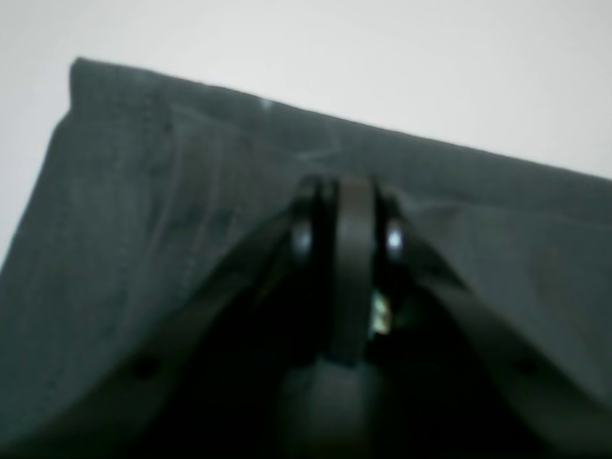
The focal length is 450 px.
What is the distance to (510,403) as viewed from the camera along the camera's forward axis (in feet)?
0.19

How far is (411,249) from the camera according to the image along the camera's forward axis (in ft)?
0.31

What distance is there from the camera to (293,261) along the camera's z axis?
97 millimetres

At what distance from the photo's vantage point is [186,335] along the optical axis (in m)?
0.07

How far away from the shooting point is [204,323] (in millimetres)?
75

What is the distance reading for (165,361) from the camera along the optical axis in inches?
2.64

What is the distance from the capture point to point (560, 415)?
2.15 inches
